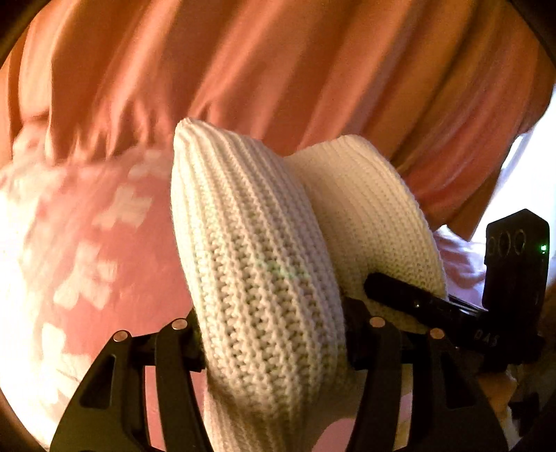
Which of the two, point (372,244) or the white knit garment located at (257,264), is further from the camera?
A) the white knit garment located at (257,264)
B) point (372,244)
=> B
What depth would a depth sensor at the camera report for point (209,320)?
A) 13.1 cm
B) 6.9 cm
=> B
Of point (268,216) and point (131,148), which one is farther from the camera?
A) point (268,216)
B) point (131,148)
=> B
